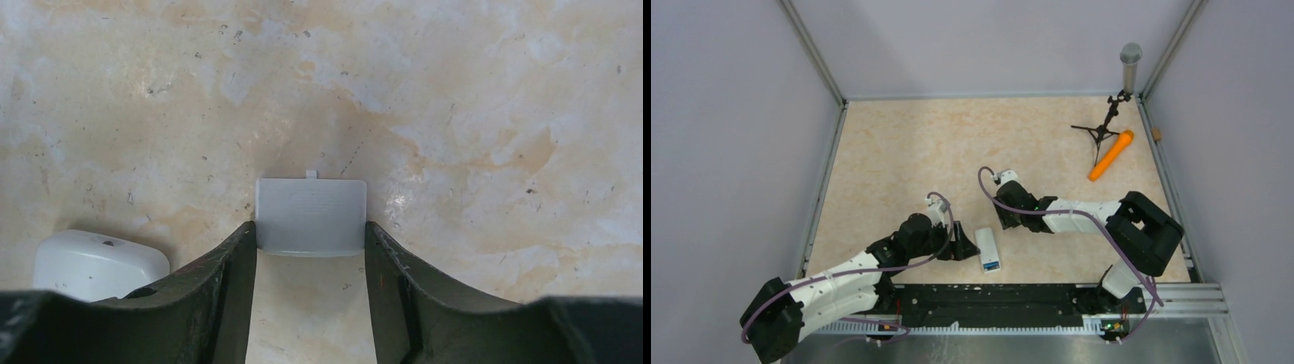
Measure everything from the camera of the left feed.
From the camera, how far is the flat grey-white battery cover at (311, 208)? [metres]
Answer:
0.142 metres
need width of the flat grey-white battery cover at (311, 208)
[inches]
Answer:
1.9 inches
